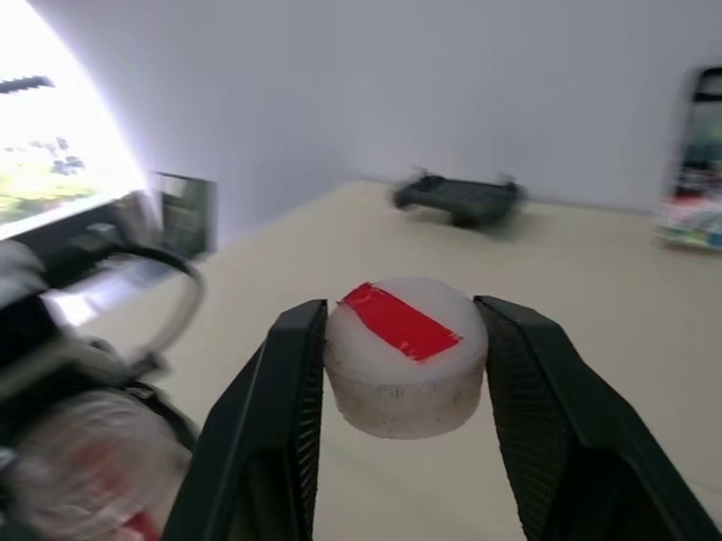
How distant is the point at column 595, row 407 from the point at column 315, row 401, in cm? 4.2 centimeters
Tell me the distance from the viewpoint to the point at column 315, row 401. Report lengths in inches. 2.9 inches
